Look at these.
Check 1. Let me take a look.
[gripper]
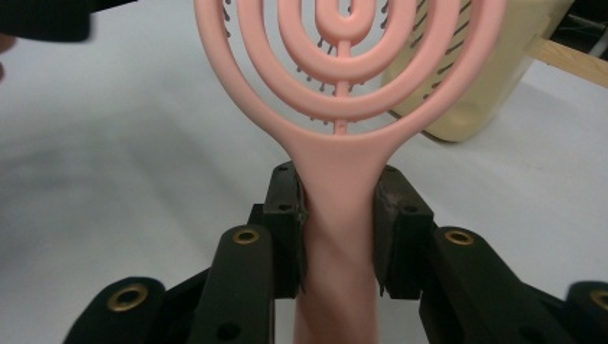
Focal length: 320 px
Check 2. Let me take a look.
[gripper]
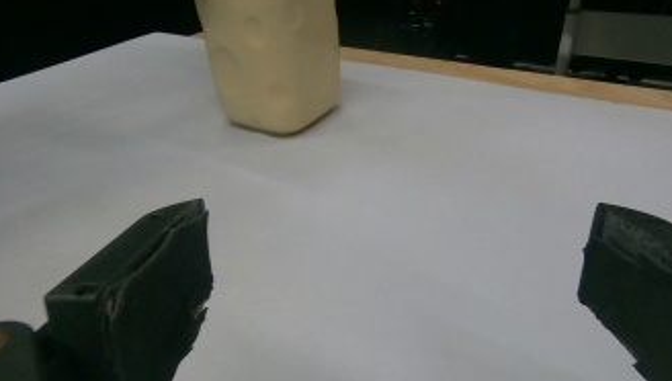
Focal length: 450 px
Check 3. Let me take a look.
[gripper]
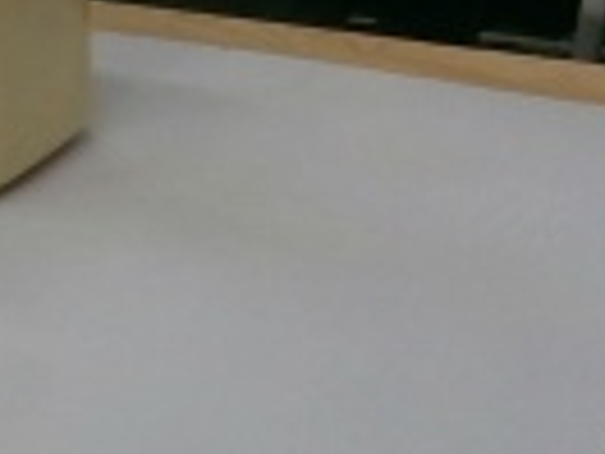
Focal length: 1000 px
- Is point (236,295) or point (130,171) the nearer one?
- The nearer one is point (236,295).
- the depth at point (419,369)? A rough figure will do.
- Maybe 27 cm.
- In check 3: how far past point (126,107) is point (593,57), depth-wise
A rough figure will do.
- Point (593,57) sits 131 cm further back.
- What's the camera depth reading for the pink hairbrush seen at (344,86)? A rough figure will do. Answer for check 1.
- About 8 cm from the camera.
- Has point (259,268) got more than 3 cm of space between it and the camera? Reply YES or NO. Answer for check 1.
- YES
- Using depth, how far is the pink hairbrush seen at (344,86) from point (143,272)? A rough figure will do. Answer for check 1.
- It comes to 16 cm.
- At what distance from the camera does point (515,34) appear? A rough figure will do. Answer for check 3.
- Roughly 181 cm.
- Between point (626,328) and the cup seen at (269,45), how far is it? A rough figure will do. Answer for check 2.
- ~28 cm
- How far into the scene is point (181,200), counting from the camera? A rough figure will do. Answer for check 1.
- It's 21 cm away.
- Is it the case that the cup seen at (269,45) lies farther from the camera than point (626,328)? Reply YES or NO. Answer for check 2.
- YES
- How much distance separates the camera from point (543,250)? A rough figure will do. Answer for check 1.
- It's roughly 19 cm from the lens.
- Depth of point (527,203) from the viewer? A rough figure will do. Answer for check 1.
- Approximately 21 cm.
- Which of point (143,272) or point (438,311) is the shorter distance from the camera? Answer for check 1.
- Closer: point (438,311)
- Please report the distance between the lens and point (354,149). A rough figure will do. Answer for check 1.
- Roughly 8 cm from the viewpoint.
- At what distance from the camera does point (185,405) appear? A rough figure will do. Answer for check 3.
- Maybe 25 cm.
